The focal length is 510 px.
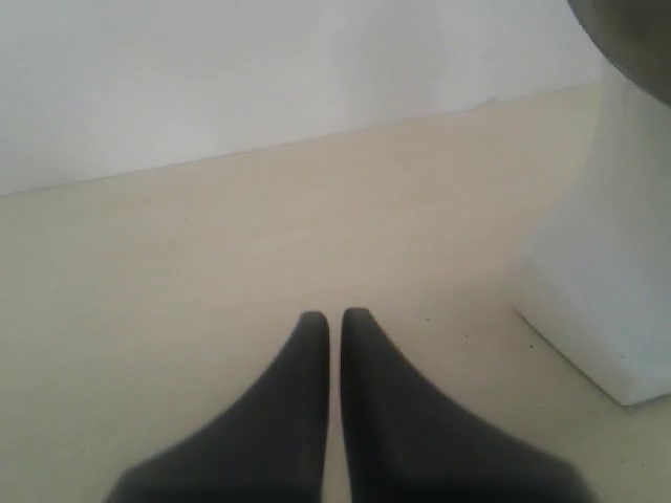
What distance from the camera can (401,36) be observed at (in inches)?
24.47

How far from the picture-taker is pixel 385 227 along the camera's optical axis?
0.45 metres

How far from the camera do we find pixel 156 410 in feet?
0.98

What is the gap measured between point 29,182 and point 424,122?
486 millimetres

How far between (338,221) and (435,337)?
0.559 ft

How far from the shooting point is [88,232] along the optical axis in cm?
49.2

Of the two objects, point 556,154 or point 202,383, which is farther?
point 556,154

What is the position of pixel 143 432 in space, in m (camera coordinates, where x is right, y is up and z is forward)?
(-0.104, -0.112, 0.285)

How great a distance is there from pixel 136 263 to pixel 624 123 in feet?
1.20

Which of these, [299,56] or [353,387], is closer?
[353,387]

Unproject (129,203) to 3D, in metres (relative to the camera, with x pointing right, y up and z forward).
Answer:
(-0.211, 0.025, 0.538)

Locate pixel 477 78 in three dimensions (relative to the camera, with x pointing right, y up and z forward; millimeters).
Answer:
(187, 194, 672)

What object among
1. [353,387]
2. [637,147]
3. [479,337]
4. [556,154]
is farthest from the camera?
[556,154]

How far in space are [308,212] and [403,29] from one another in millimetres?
278

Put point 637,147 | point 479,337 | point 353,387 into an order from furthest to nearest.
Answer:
point 479,337 > point 637,147 > point 353,387

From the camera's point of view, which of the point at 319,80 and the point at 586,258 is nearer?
the point at 586,258

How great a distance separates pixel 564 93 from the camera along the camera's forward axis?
2.323 ft

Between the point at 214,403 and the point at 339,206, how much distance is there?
23.9cm

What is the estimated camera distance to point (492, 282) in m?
0.37

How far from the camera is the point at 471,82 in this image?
67.4 cm

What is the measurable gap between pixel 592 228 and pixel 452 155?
31.0 cm

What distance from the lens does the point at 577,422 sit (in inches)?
10.34

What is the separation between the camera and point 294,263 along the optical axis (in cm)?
41.4
